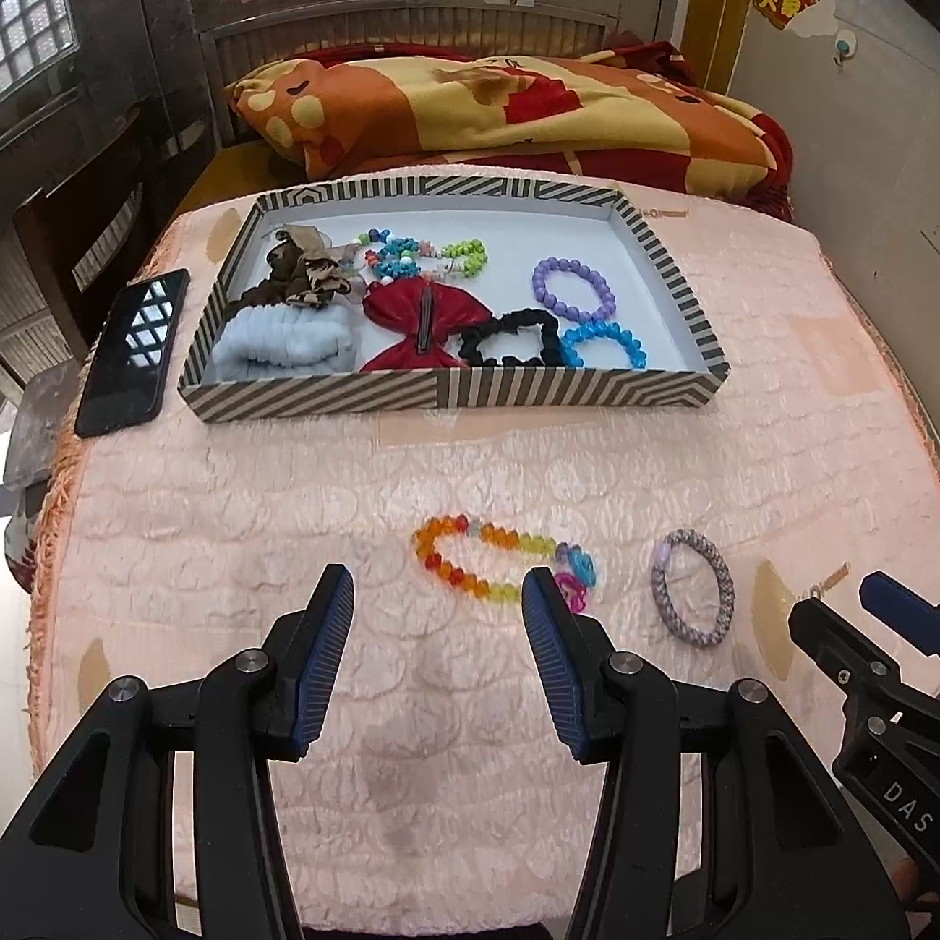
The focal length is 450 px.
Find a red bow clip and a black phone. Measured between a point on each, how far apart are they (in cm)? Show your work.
Red bow clip: at (426, 312), depth ≈ 25.4 cm
Black phone: at (134, 351), depth ≈ 26.6 cm
Gap in the image plane ≈ 21.7 cm
Depth gap = 26.6 − 25.4 = 1.2 cm
Distance = √(gap in the image plane² + depth gap²) = √(21.7² + 1.2²) = 21.7 cm
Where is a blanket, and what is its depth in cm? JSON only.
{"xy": [627, 116], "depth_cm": 30.6}
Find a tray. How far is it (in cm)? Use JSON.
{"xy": [523, 220], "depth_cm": 34.0}
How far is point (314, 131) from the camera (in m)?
0.309
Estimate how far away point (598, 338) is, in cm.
27.6
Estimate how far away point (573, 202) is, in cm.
33.6
